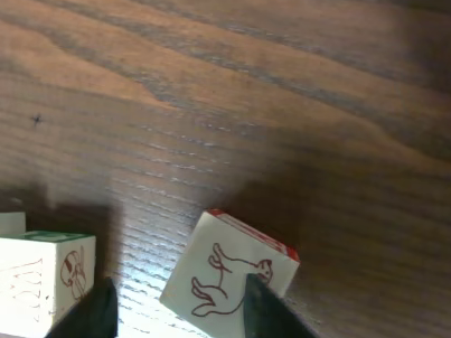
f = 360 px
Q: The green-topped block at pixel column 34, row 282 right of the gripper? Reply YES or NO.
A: NO.
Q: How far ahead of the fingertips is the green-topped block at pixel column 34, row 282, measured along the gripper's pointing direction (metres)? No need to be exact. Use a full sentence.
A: The forward offset of the green-topped block at pixel column 34, row 282 from the gripper's fingertips along the tool axis is 0.02 m.
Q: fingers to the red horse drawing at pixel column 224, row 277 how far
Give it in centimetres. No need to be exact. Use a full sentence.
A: The red horse drawing at pixel column 224, row 277 lies roughly 2 cm from the fingertips.
